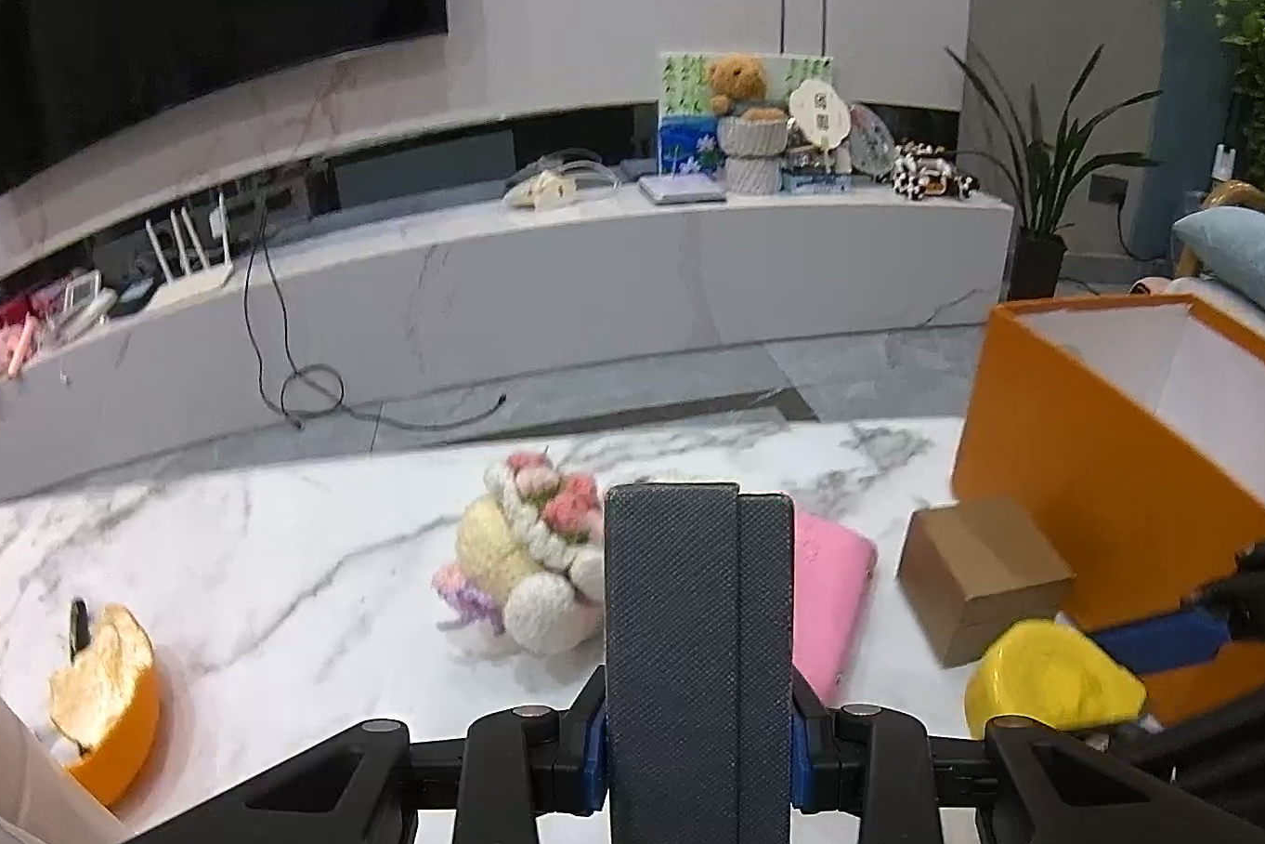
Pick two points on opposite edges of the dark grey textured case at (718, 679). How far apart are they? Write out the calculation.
True size ~ 2.9 cm
Endpoints: (606, 679), (792, 679)
Size in the image = 792 - 606 = 186 px
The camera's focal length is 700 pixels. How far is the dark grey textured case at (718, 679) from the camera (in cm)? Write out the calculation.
Depth = focal length * true size / size in the image = 700 * 2.9 / 186 = 10.9 cm
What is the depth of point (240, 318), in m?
1.013
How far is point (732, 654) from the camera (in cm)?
10.4
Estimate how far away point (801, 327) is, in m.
1.368
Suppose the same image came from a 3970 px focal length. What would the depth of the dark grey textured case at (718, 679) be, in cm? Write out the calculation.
Depth = focal length * true size / size in the image = 3970 * 2.9 / 186 = 61.9 cm
